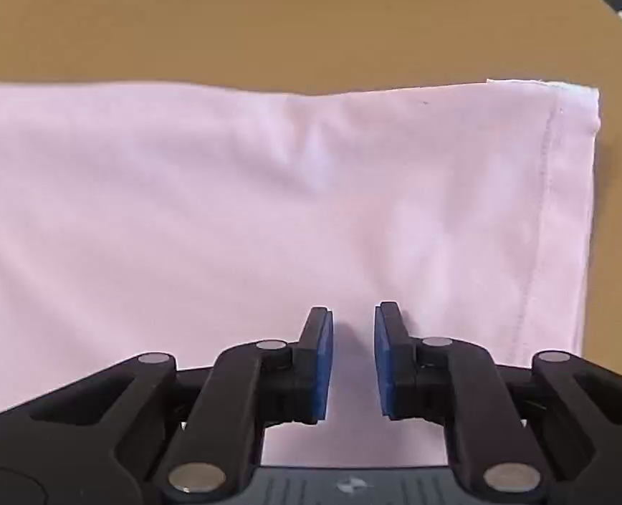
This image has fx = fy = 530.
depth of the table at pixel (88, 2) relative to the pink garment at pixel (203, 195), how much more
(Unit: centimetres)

Approximately 12.3 centimeters.

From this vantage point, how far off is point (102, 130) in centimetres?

The depth is 23.1 centimeters.

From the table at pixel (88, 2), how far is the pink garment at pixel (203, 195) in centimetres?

Close to 23.0 centimeters.

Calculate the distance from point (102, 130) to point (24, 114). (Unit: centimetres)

Straight line: 6.6 centimeters.

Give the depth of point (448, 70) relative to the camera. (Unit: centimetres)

22.6 centimeters or so.

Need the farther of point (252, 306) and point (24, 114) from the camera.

Point (24, 114), I'd say.

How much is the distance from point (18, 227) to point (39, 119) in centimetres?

I get 6.9 centimeters.

